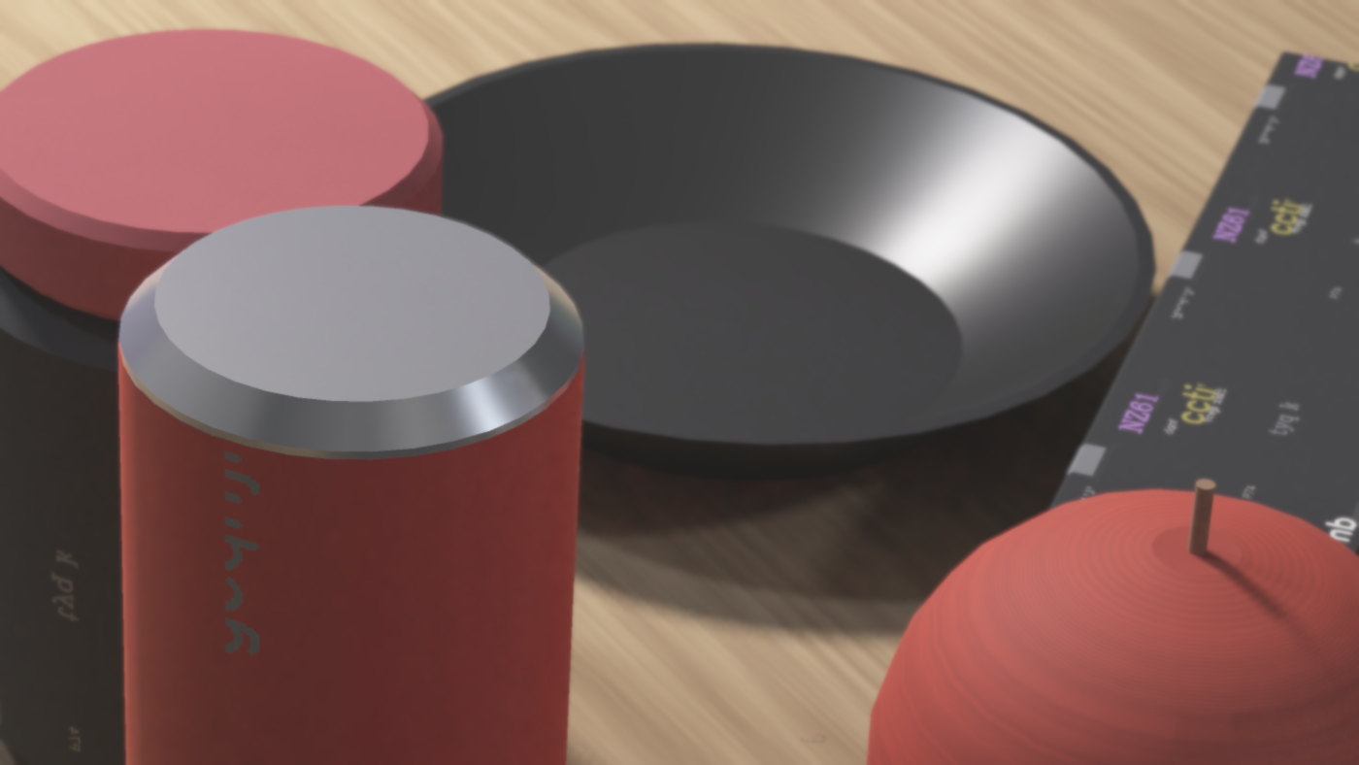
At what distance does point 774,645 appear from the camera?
2.257ft

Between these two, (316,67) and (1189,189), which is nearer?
(316,67)

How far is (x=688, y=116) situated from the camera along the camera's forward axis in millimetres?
805

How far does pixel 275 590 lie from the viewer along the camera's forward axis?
1.621 ft

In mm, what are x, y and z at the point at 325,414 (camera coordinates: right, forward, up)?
(-39, 485, -3)

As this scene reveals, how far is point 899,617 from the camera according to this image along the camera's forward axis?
696 mm

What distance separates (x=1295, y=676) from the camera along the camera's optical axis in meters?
0.563

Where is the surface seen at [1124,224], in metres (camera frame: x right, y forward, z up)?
(0.076, 0.761, 0.027)

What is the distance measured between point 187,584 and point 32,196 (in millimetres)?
115

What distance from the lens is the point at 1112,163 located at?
0.832 m

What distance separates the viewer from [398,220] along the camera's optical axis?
52.1 centimetres

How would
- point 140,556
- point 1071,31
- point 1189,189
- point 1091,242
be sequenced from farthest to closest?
point 1071,31, point 1189,189, point 1091,242, point 140,556

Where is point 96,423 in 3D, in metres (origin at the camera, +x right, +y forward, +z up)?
(-0.079, 0.604, -0.006)

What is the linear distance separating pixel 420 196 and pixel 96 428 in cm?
5.5

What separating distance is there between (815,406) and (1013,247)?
0.057 m

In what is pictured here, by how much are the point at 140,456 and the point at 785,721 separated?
0.630 ft

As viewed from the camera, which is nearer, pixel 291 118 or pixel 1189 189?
pixel 291 118

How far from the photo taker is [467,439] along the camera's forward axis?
488mm

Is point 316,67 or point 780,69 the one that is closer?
point 316,67

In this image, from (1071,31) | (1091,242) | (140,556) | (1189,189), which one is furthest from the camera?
(1071,31)

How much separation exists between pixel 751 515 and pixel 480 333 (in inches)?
8.85

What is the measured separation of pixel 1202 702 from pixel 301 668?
125 mm

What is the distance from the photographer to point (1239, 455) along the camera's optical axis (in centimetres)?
67.6
